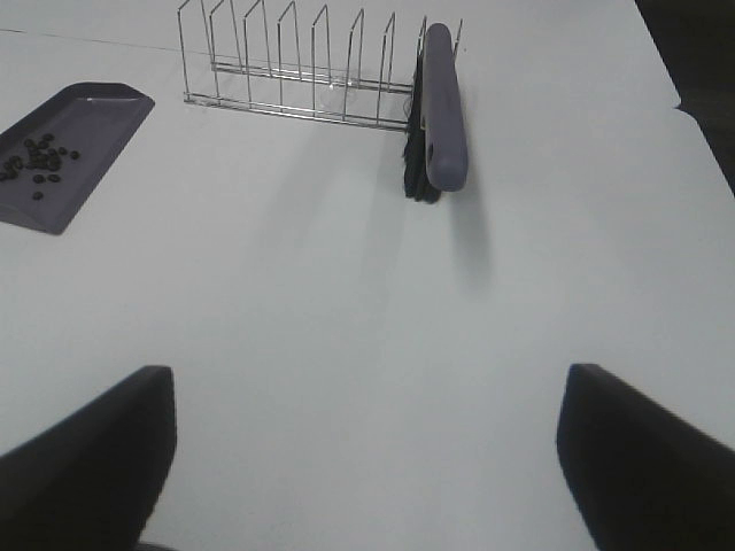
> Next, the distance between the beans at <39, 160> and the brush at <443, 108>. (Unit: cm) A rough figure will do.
It comes to 39 cm.
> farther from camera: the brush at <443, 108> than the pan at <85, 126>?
No.
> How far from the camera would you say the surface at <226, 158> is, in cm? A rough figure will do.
Close to 58 cm.
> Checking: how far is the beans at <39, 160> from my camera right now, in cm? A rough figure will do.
Roughly 55 cm.
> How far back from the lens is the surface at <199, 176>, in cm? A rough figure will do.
That's 56 cm.
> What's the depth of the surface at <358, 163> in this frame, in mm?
That's 593 mm.
